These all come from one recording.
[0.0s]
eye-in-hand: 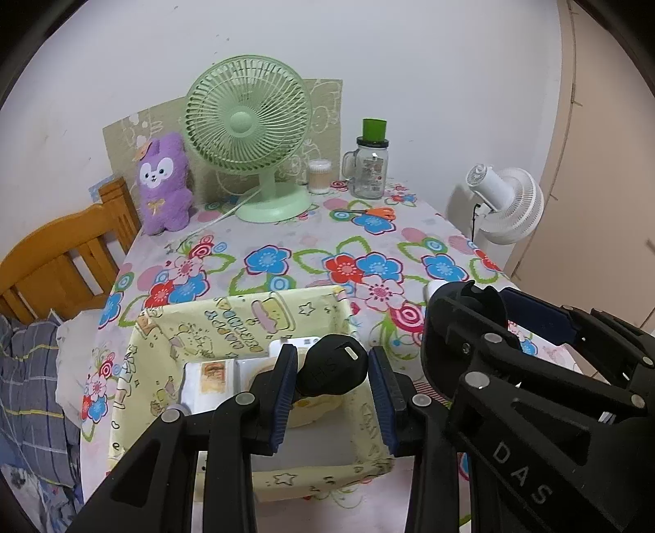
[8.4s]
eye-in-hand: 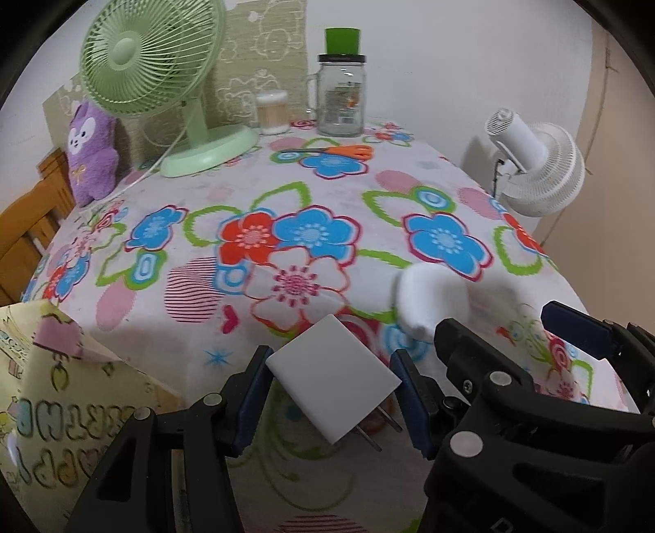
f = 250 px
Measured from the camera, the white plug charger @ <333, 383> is 0.093 m away.
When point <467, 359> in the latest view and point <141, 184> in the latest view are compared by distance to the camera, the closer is point <467, 359> in the latest view.
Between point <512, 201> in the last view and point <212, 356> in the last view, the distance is 0.682 m.
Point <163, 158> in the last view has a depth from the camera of 0.300 m.
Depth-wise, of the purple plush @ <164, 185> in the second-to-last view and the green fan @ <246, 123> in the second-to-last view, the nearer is the green fan.
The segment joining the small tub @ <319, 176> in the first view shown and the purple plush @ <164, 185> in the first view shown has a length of 0.352 m.
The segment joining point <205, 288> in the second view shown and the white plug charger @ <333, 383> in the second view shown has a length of 0.120 m.
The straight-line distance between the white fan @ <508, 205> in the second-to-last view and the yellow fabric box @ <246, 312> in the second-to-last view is 0.816 m.
